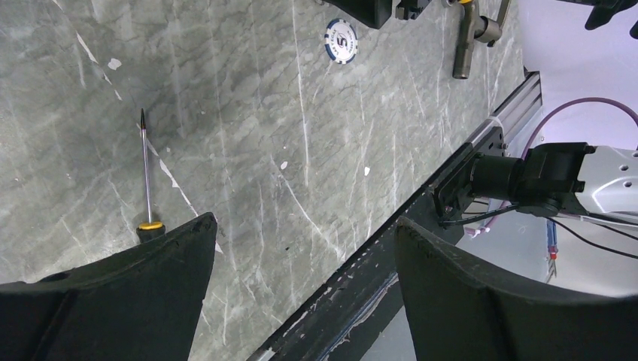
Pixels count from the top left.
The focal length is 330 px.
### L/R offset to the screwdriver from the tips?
10.4 cm left

